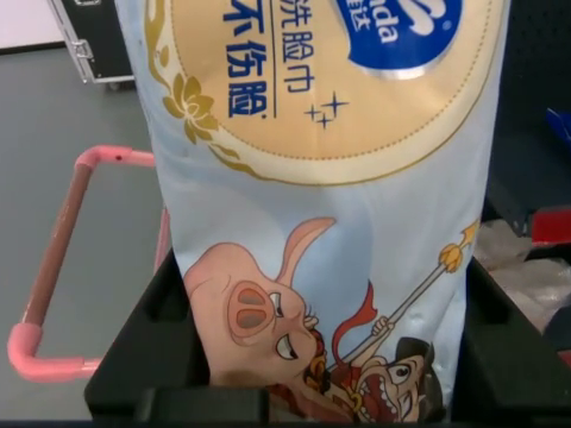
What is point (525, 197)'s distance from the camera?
18.59 inches

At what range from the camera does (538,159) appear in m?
0.52

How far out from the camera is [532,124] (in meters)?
0.58

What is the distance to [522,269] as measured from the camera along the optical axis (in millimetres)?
712

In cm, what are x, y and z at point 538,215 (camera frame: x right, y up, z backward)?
(29.4, -0.2, -45.7)

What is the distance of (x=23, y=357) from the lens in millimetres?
431

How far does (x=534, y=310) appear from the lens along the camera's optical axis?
694 millimetres

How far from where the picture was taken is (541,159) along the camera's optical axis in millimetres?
520

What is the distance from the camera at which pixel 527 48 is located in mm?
639

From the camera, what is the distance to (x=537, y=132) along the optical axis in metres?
0.56
